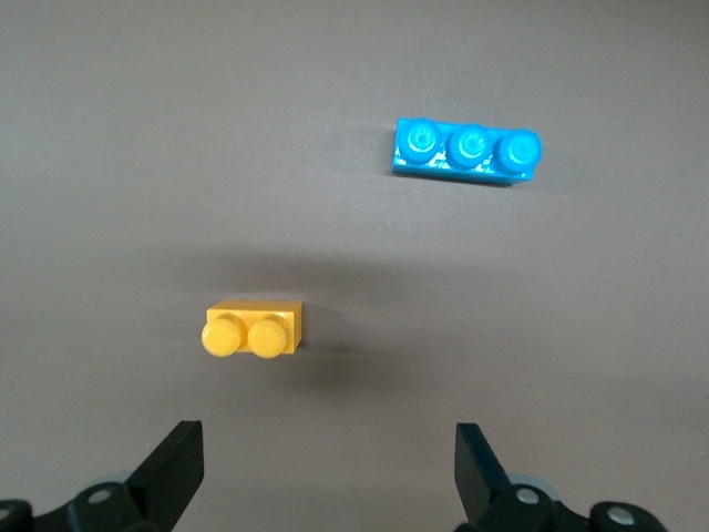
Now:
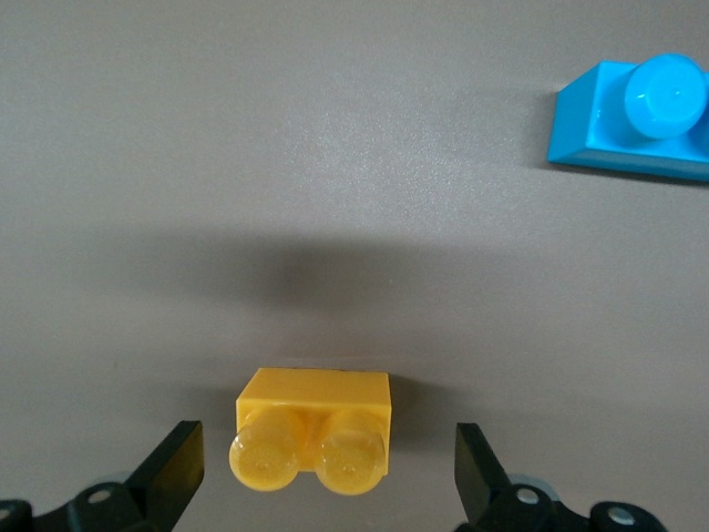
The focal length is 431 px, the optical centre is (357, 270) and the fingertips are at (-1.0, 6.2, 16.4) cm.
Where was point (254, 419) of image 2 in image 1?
[217, 318]
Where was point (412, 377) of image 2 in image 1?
[317, 304]
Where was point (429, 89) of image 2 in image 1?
[318, 130]
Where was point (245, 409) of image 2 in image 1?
[212, 314]
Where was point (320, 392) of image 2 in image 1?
[257, 308]
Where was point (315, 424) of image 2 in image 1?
[252, 323]
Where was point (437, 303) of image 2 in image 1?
[329, 258]
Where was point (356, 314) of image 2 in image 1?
[281, 266]
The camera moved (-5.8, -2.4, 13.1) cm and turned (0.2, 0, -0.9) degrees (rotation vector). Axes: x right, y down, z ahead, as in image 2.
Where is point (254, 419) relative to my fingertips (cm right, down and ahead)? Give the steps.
In image 1: (217, 318)
Lens distortion: small
Corrected for the turn = (217, 318) rotated by (-0.2, 0, 0.9) degrees = (216, 317)
Disparity in y = 317 - 419 = -102 px
Pixels from centre = 317 - 270 = 47 px
Depth = (focal length * move down - pixels from centre * move ahead) / disparity = (431 * (-2.4) - 47 * 13.1) / (-102) = (-1034.4 - 615.7) / (-102) = -1650.1 / (-102) = 16.2 cm
Right of the camera = (x - centre x) * depth / focal length = (254 - 357) * 16.2 / 431 = -3.9 cm
Down from the camera = (y - centre y) * depth / focal length = (419 - 270) * 16.2 / 431 = 5.6 cm
From the fingertips = (right, down, depth) - fingertips = (-3.9, 5.6, 16.2) - (-1.0, 6.2, 16.4) = (-2.9, -0.6, -0.2) cm
Would closing now pinch that exact spot? maybe
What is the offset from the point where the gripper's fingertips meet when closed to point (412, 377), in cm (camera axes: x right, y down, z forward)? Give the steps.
In image 1: (317, 304)
Lens distortion: small
Corrected for the turn = (317, 304) rotated by (-0.2, 0, 0.9) degrees = (316, 305)
Disparity in x = 316 - 412 = -96 px
Pixels from centre = 316 - 357 = -41 px
Depth = (focal length * move right - pixels from centre * move ahead) / disparity = (431 * (-5.8) - (-41) * 13.1) / (-96) = (-2499.8 - (-537.1)) / (-96) = -1962.7 / (-96) = 20.4 cm
Right of the camera = (x - centre x) * depth / focal length = (412 - 357) * 20.4 / 431 = 2.6 cm
Down from the camera = (y - centre y) * depth / focal length = (377 - 270) * 20.4 / 431 = 5.1 cm
From the fingertips = (right, down, depth) - fingertips = (2.6, 5.1, 20.4) - (-1.0, 6.2, 16.4) = (3.6, -1.1, 4.0) cm
Would closing now pinch that exact spot? no
